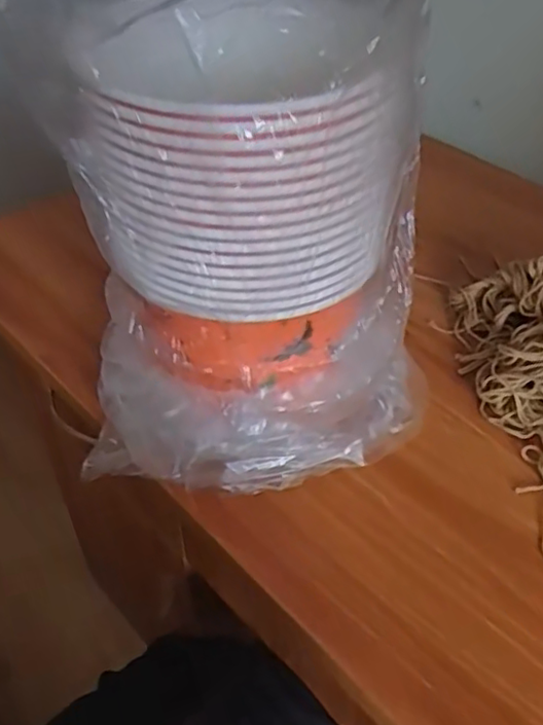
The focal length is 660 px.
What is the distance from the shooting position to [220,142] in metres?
0.286

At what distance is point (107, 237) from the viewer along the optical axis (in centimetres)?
35.9

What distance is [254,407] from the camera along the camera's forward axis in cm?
38.4

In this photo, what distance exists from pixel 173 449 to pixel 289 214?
17.7cm

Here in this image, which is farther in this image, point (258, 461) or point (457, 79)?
point (457, 79)

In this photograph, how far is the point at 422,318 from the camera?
55.3cm

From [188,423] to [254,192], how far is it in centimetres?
16.3

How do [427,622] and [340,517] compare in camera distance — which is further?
[340,517]

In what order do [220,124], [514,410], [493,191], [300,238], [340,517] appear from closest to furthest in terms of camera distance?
1. [220,124]
2. [300,238]
3. [340,517]
4. [514,410]
5. [493,191]

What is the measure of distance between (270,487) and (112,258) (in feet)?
0.579

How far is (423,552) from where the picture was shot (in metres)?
0.409

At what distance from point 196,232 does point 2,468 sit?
1838mm

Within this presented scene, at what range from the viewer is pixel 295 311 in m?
0.363

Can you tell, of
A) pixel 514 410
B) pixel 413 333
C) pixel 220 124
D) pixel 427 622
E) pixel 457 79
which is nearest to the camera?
pixel 220 124

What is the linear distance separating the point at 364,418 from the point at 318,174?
0.206 metres

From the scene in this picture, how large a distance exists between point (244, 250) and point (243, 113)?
0.072 m

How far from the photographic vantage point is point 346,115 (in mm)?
289

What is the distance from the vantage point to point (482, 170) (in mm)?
766

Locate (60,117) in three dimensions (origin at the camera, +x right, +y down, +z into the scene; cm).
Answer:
(-10.0, -11.6, 31.9)

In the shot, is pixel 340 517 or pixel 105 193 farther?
pixel 340 517

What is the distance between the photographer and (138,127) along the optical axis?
29.5 centimetres

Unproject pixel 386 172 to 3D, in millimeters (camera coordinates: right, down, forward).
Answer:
(57, -93, 322)

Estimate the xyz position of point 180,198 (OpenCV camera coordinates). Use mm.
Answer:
(-43, -77, 314)
